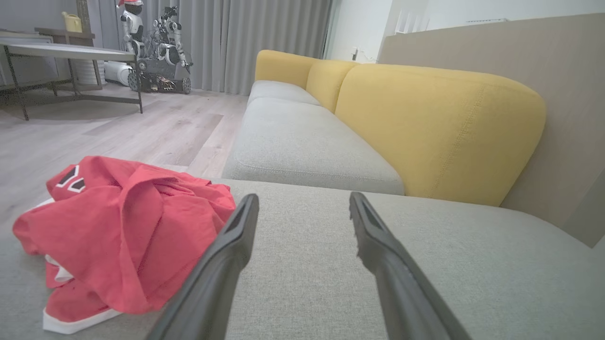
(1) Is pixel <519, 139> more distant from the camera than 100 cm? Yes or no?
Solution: No
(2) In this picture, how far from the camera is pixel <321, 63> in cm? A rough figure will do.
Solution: About 219 cm
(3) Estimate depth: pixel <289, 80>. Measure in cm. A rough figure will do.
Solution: About 269 cm
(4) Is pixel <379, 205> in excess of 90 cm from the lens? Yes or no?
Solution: No
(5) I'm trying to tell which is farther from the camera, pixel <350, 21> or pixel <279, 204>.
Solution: Pixel <350, 21>
